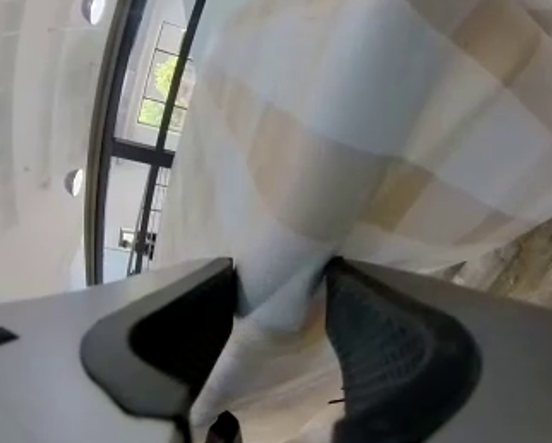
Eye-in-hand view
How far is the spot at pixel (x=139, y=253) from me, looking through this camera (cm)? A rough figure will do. roughly 118 centimetres
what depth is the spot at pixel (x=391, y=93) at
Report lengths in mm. roughly 64 millimetres
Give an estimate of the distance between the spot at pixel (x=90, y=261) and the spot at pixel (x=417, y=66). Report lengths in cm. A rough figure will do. roughly 136 centimetres
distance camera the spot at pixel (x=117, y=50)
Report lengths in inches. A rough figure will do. roughly 23 inches
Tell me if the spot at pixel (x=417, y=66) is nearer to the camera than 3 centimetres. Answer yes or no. no
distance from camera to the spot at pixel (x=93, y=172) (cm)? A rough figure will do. roughly 81 centimetres
